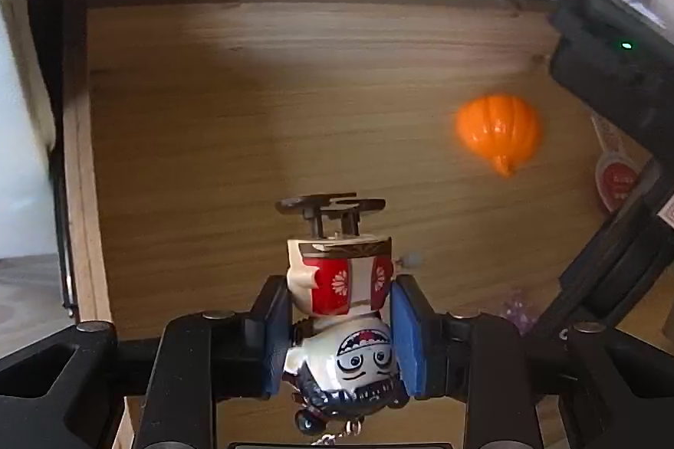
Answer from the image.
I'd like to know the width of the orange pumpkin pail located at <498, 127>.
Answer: 5 cm
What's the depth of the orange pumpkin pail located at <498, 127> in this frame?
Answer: 35 cm
